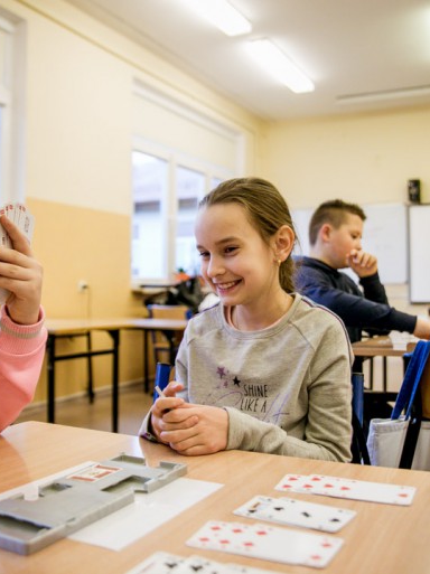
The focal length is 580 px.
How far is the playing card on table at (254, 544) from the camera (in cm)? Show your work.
Opposite edges: (198, 530), (336, 554)
Actual span ~ 15.1 cm
Span in the image = sqrt((336 - 198)**2 + (554 - 530)**2) = 140 px
Depth = focal length * actual span / span in the image = 580 * 15.1 / 140 = 62.6 cm
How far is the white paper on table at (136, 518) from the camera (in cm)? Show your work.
Opposite edges: (69, 538), (222, 485)
Actual span ~ 19.6 cm
Span in the image = sqrt((222 - 69)**2 + (538 - 485)**2) = 162 px
Depth = focal length * actual span / span in the image = 580 * 19.6 / 162 = 70.2 cm
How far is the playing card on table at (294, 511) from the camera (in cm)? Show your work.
Opposite edges: (244, 504), (349, 522)
Actual span ~ 12.9 cm
Span in the image = sqrt((349 - 244)**2 + (522 - 504)**2) = 107 px
Depth = focal length * actual span / span in the image = 580 * 12.9 / 107 = 69.9 cm
